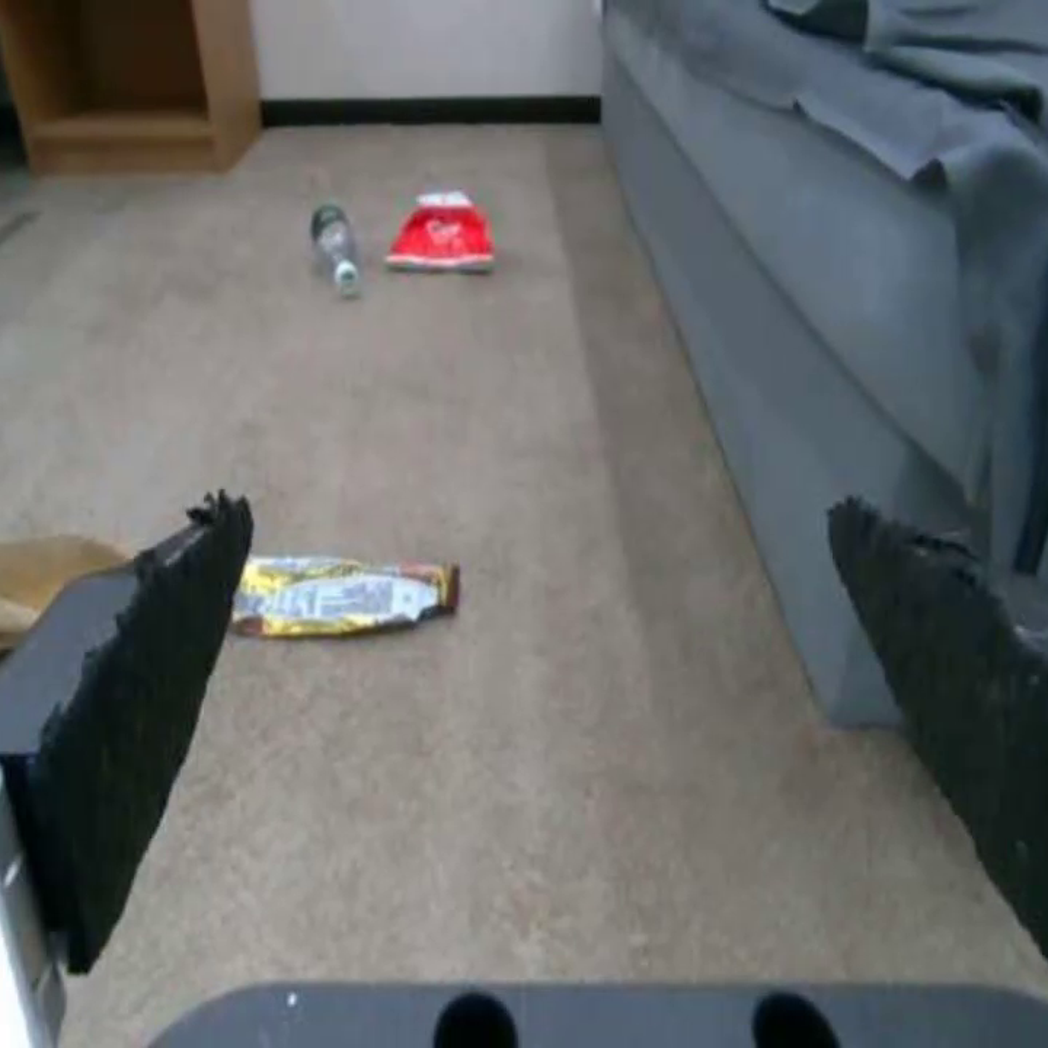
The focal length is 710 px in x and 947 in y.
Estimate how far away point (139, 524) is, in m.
0.650
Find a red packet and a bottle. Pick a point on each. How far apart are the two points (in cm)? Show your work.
Red packet: at (447, 235), depth ≈ 105.2 cm
Bottle: at (331, 230), depth ≈ 102.2 cm
Offset in the image plane ≈ 16.7 cm
Depth offset = 105.2 − 102.2 = 3.0 cm
Total distance = √(offset in the image plane² + depth offset²) = √(16.7² + 3.0²) = 17.0 cm
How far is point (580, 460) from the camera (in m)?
0.715
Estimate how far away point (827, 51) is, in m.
0.486
